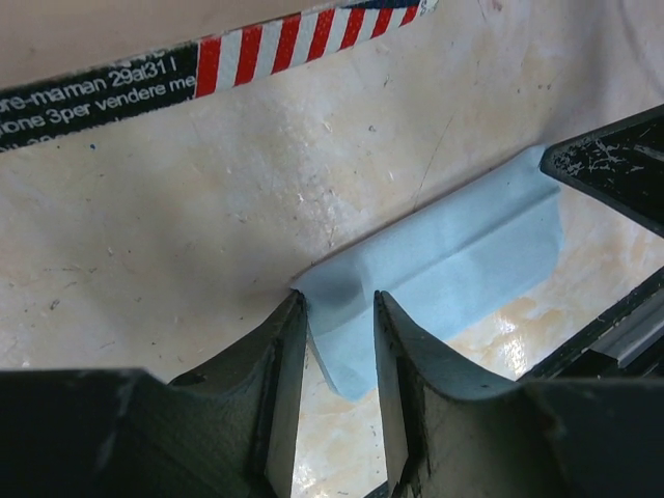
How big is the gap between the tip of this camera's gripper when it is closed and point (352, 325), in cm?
2.0

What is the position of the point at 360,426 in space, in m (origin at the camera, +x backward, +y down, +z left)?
(-0.182, 0.080, -0.010)

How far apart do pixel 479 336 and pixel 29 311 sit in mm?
182

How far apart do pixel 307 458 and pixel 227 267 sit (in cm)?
9.5

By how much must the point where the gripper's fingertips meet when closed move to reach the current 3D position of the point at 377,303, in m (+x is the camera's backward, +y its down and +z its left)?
(0.012, -0.001, -0.012)

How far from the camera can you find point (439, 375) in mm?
76

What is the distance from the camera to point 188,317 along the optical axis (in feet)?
0.451

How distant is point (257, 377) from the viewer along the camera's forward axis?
0.250 feet

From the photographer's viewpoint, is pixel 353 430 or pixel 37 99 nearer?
pixel 37 99

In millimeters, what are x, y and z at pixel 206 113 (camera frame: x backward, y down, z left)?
(-124, -42, 40)

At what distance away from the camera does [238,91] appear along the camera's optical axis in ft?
0.416

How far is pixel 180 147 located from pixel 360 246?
0.239ft

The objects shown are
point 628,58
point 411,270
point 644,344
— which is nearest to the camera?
point 411,270

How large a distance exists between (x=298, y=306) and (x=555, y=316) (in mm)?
162

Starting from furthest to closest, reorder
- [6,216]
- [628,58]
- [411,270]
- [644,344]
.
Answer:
[644,344] > [628,58] > [411,270] > [6,216]

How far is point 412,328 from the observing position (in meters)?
0.107

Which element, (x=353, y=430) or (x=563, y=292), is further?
(x=563, y=292)

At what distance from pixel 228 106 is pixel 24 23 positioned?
5.3 centimetres

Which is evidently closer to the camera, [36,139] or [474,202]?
[36,139]

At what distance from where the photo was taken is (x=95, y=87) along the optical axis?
0.069 meters

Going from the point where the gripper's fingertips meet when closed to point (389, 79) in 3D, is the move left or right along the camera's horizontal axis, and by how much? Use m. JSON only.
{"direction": "right", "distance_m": 0.018}

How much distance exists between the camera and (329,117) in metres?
0.141

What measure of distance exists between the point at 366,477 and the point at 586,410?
0.187 meters

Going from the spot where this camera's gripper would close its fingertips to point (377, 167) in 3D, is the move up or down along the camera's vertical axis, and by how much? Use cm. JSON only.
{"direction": "up", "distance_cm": 5.0}

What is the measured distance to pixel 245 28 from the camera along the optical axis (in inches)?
2.94

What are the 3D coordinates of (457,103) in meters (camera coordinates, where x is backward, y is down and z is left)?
(-0.161, -0.058, -0.048)

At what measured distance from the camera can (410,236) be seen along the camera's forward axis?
0.541ft
